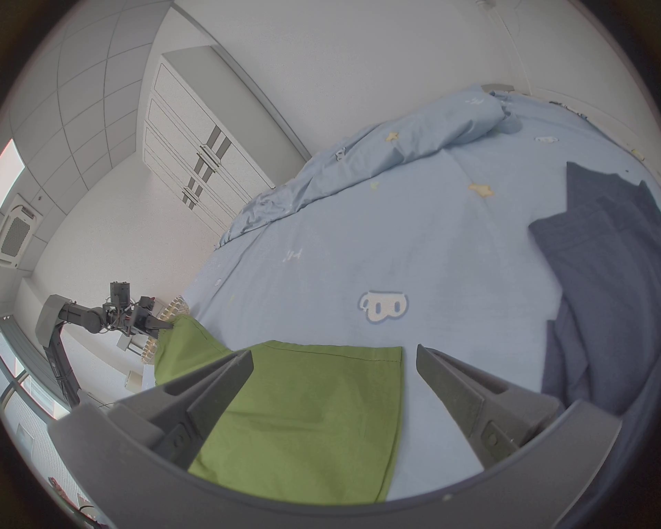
Pick the farther one: pixel (216, 196) or pixel (395, 107). Answer: Pixel (216, 196)
need distance pixel (207, 159) to pixel (216, 196)
I need it in centimeters. Answer: Roughly 41.6 centimeters
How far from the camera would you say pixel (209, 161) is? I need it in centimeters. Answer: Roughly 119.5 centimeters
Estimate how far from the lens pixel (220, 256) is. I need it in centimeters. Answer: Roughly 90.1 centimeters
